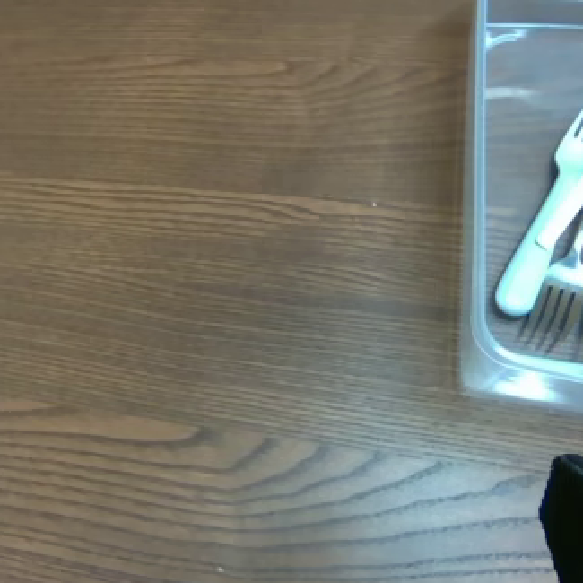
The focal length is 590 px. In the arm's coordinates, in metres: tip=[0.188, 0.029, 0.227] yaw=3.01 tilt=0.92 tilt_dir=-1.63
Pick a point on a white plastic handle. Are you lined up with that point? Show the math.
White plastic handle: pixel (519, 289)
Spot straight below the gripper: (302, 530)
Error right in the picture ≈ 0.133 m
Error up in the picture ≈ 0.131 m
Picture right, in the arm's axes = (cos(yaw), sin(yaw)) = (cos(3.01), sin(3.01)) = (-0.991, 0.131)
Picture up, in the arm's axes = (-sin(yaw), cos(yaw)) = (-0.131, -0.991)
Move = error right × picture right + error up × picture up = 0.133 × (-0.991, 0.131) + 0.131 × (-0.131, -0.991) = (-0.149, -0.112) m
Goal = tip + move = (0.188, 0.029) + (-0.149, -0.112) = (0.039, -0.083) m
Distance to move = √((-0.149)² + (-0.112)²) = 0.186 m
Lined up (within 0.02 m)? 0.186 ≥ 0.02, so no
